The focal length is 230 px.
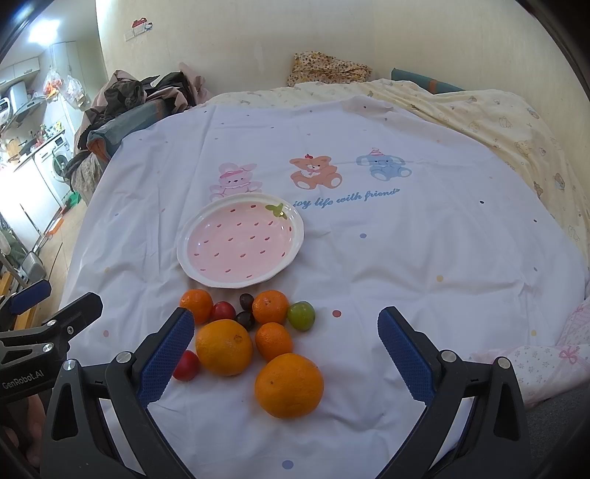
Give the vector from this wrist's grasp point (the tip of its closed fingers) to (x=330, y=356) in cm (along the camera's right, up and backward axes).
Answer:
(4.5, -7.9, -8.3)

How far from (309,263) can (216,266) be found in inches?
5.41

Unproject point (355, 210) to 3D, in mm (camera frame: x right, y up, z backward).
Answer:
(116, 58, -368)

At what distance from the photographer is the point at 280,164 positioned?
0.491 m

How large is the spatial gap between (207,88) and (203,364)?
1652mm

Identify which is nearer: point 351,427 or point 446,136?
point 351,427

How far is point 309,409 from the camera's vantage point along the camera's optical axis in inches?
6.15

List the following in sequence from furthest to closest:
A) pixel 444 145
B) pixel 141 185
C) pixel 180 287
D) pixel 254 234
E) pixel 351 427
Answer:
pixel 444 145
pixel 141 185
pixel 254 234
pixel 180 287
pixel 351 427

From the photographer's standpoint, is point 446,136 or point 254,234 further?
point 446,136

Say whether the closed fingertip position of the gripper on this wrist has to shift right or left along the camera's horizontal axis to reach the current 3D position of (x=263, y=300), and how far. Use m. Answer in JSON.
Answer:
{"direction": "left", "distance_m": 0.026}

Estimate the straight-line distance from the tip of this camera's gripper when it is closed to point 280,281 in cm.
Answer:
16.6

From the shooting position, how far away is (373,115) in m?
0.679

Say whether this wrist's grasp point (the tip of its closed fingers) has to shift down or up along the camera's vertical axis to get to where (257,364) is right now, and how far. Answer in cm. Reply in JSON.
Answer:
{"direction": "down", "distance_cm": 9.0}

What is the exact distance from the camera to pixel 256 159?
0.515 m

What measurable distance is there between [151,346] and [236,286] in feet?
0.661

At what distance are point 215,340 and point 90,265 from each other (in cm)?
30.9

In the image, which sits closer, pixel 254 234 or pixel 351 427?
pixel 351 427

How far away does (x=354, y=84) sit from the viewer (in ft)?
3.348

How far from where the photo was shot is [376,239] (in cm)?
31.9

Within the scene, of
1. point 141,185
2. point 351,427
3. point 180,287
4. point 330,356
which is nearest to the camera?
point 351,427

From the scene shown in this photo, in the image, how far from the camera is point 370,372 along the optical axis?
190 mm

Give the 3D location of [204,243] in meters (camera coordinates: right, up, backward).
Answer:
(-0.135, 0.003, -0.359)

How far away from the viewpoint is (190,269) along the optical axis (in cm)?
29.8

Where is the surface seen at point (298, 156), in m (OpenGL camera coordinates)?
(0.028, 0.211, -0.509)

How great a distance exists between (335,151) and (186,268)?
42.6cm

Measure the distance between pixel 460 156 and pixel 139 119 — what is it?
1.025 m

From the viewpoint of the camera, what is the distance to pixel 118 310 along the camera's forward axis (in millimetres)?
254
